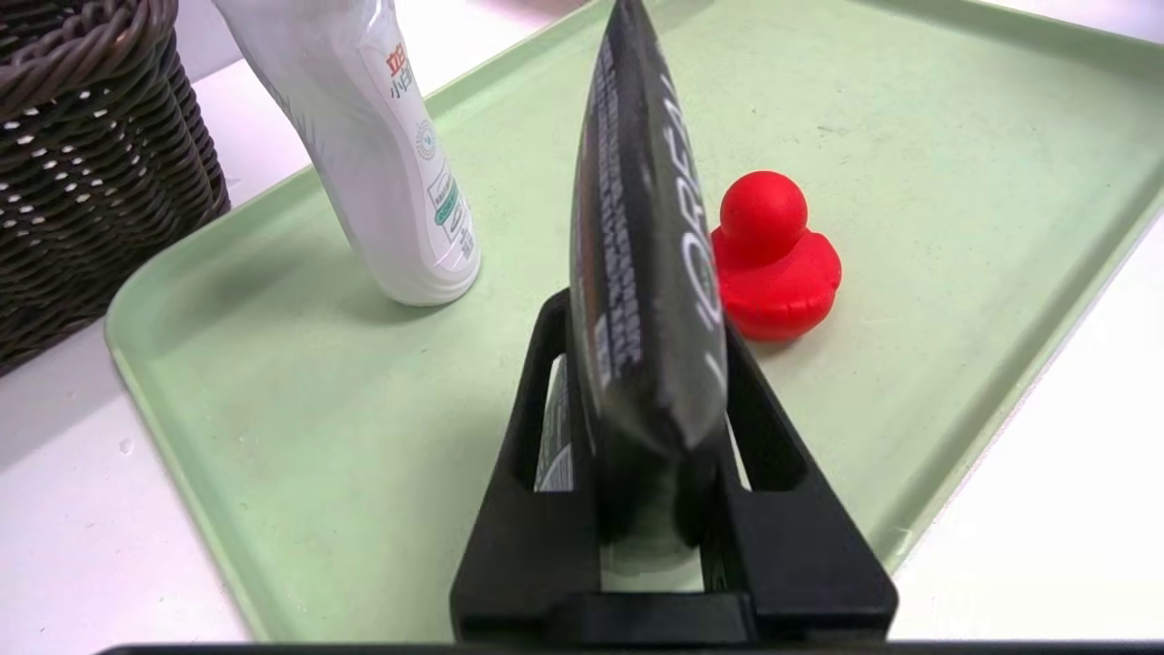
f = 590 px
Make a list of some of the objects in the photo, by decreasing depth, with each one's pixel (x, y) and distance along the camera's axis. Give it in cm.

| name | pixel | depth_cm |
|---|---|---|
| green tray | [977, 175] | 22.7 |
| brown wicker basket | [108, 156] | 19.4 |
| red rubber duck | [778, 277] | 17.9 |
| white plastic bottle | [340, 71] | 14.4 |

